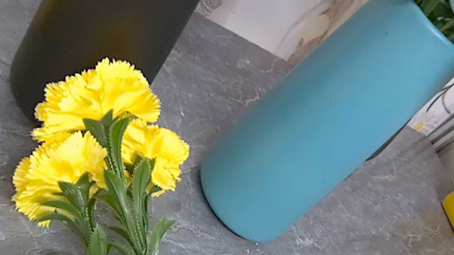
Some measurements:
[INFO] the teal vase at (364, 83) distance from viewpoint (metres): 0.291
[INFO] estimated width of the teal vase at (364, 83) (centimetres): 8.1
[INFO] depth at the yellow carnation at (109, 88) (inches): 10.2
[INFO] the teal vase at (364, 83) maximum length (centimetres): 19.9
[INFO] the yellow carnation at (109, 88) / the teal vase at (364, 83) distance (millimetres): 163
